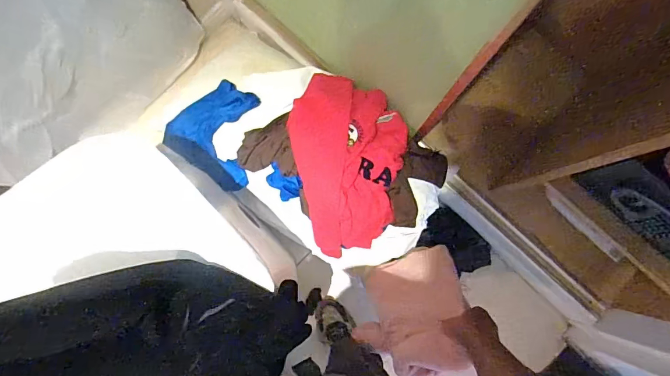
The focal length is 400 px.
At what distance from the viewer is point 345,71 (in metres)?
1.070

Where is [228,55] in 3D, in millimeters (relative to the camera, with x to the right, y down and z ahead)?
(-312, -389, 1171)

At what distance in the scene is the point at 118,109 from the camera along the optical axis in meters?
1.190

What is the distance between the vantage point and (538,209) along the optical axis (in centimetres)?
98.9

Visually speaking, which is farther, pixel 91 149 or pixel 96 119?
pixel 96 119

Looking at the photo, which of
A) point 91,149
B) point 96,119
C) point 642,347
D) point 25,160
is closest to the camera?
point 91,149

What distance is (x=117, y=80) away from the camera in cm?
112.1

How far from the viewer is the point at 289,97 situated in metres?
0.997

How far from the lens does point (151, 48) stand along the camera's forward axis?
1.131m

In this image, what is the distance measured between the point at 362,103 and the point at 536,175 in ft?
1.473

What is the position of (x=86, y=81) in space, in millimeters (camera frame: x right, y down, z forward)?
(-655, -282, 1052)

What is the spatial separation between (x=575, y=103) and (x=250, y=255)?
0.719 meters

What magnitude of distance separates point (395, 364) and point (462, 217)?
0.583 m

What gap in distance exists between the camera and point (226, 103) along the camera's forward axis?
101.8 centimetres

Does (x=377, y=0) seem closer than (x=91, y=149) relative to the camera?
No

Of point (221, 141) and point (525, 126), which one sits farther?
point (221, 141)

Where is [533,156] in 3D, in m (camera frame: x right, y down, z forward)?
(0.464, -0.074, 0.932)

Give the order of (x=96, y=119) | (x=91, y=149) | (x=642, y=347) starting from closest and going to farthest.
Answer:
(x=91, y=149) → (x=642, y=347) → (x=96, y=119)

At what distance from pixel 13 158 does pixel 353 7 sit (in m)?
0.930

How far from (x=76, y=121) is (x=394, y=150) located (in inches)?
34.53

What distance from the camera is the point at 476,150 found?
3.370ft

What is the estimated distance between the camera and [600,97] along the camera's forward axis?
773mm

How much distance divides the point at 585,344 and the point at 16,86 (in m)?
1.521
